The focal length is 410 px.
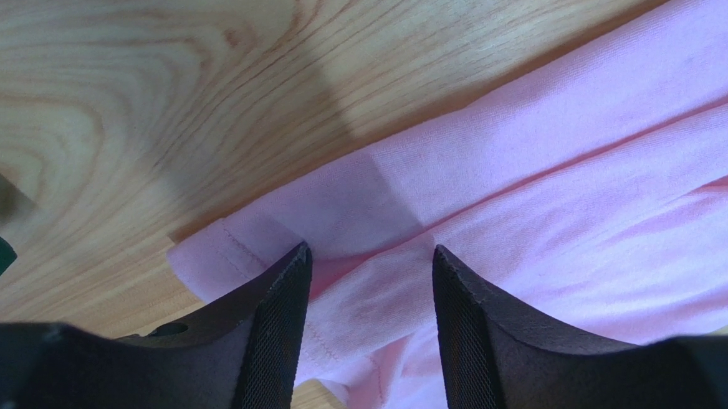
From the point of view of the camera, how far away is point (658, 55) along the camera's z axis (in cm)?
12.3

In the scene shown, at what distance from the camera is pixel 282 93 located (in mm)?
116

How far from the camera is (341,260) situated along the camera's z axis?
6.11 inches

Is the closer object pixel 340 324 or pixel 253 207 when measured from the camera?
pixel 253 207

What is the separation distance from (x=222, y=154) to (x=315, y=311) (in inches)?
2.79

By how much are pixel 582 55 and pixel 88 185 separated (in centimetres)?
15.5

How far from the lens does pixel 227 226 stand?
0.456ft

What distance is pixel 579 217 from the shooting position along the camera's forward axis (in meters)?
0.15

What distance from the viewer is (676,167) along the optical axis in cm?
14.4

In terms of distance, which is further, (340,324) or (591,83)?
(340,324)

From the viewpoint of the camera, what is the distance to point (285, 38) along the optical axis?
107 mm

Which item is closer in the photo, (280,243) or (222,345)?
(222,345)

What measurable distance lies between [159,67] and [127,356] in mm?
87

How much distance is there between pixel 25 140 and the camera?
0.369 ft

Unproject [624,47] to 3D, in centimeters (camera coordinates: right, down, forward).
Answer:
(7.9, -4.8, 12.0)

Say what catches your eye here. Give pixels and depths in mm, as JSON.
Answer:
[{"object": "pink cloth", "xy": [576, 162], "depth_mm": 144}]

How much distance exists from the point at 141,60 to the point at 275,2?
0.04m

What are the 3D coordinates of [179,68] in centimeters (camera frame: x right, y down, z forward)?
(-4.9, -3.6, 10.8)
